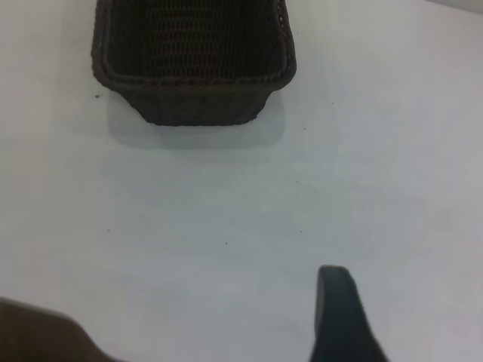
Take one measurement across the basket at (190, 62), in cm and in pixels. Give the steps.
Real size ≈ 19.3 cm
Opposite edges: (93, 62), (295, 62)
Apparent size = 295 − 93 = 202 px
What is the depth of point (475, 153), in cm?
55.4
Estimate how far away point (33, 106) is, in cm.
52.0
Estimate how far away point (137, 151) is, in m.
0.505
